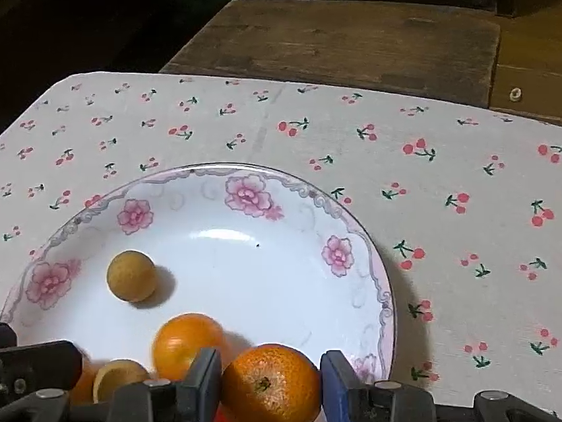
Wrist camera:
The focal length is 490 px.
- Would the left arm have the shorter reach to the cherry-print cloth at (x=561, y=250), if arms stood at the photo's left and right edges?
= no
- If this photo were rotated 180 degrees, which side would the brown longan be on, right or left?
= right
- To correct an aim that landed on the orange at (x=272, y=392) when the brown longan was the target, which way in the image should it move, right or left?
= left
